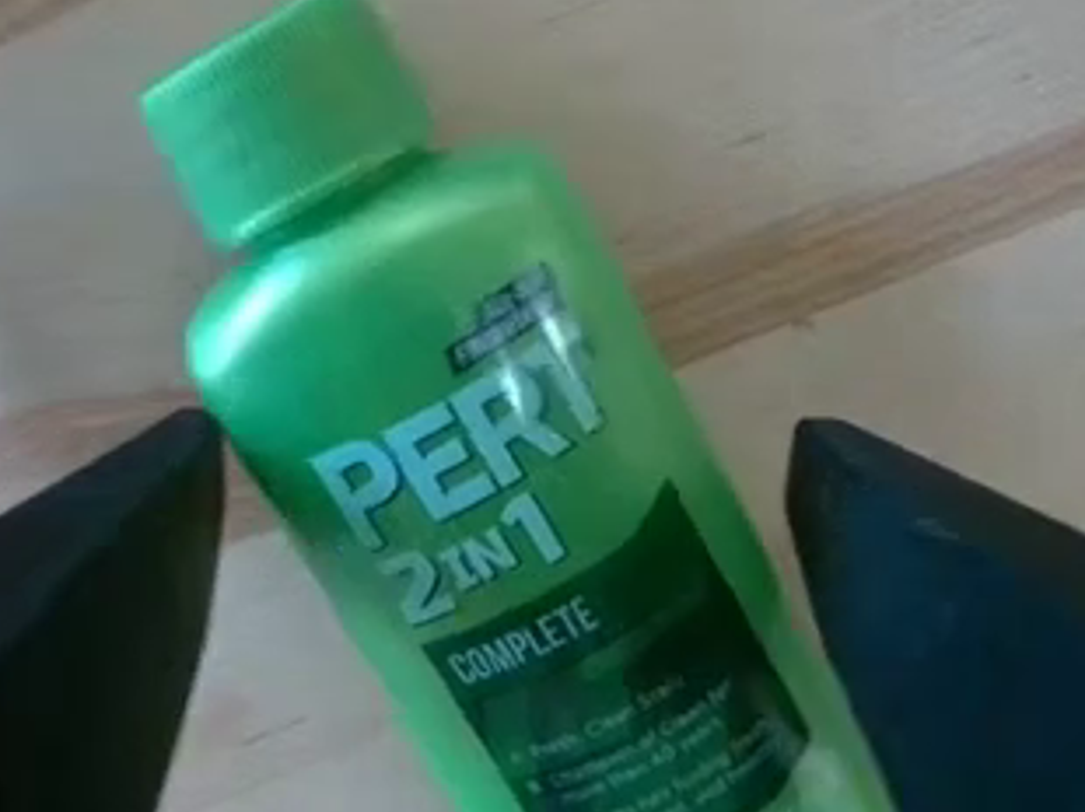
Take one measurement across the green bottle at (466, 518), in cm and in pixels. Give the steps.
Physical span: about 3.4 cm
Endpoints: (334, 595), (680, 395)
Span in pixels = sqrt((680 - 334)^2 + (595 - 395)^2) = 400 px
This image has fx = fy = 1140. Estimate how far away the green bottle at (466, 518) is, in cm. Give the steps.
Depth = focal length * physical span / span in pixels = 1140 * 3.4 / 400 = 9.7 cm
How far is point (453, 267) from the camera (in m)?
0.089
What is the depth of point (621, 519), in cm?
9.2
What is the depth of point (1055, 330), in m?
0.112
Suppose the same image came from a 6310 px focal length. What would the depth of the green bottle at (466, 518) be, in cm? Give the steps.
Depth = focal length * physical span / span in pixels = 6310 * 3.4 / 400 = 53.6 cm
